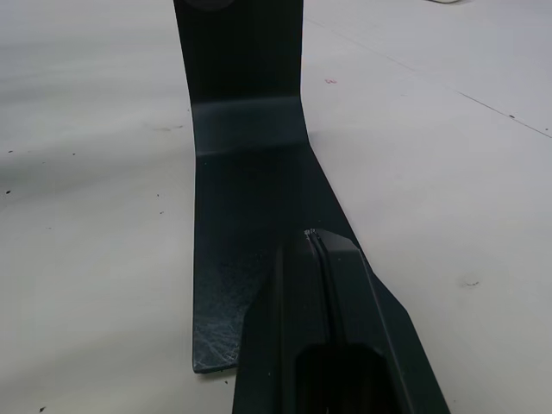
Behind the spot at pixel column 236, row 201, at a greater camera distance, sits the spot at pixel column 143, row 133, by 1.8 inches.
The spot at pixel column 413, row 243 has a depth from the camera of 4.7 inches.
Seen from the camera, of the spot at pixel column 325, row 311 and the spot at pixel column 172, row 121 the further one is the spot at pixel column 172, row 121.
The direct distance between the spot at pixel column 236, row 201 and the spot at pixel column 215, row 343 works out to 2.0 inches.
